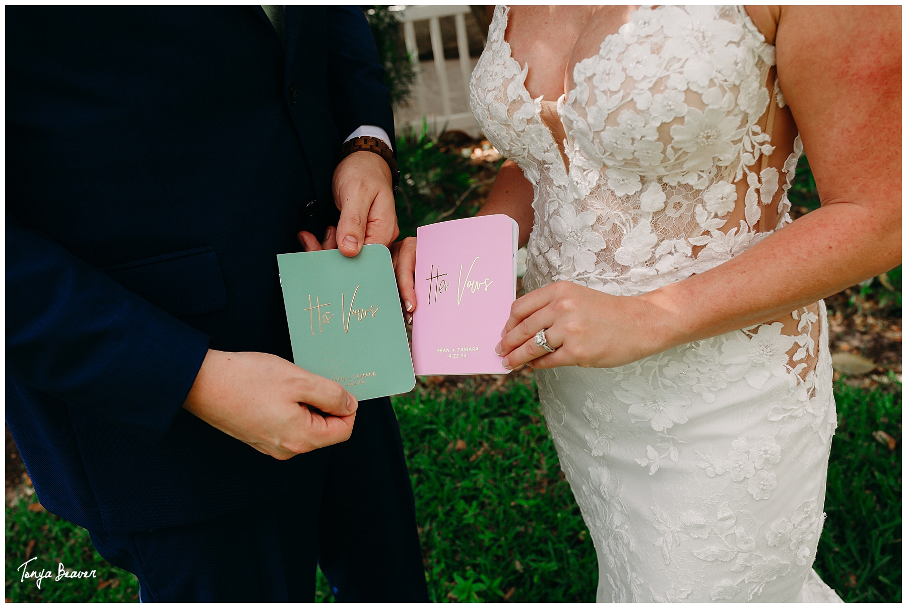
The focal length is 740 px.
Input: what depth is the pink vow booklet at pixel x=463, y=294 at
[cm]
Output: 65
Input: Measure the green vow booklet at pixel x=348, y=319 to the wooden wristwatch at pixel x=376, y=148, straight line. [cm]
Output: 22
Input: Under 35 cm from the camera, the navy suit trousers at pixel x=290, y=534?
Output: no
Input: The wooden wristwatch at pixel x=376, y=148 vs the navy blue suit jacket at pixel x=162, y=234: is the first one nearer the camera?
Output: no
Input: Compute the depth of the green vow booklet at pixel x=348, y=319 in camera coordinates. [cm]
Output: 65
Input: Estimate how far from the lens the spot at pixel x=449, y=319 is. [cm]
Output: 65
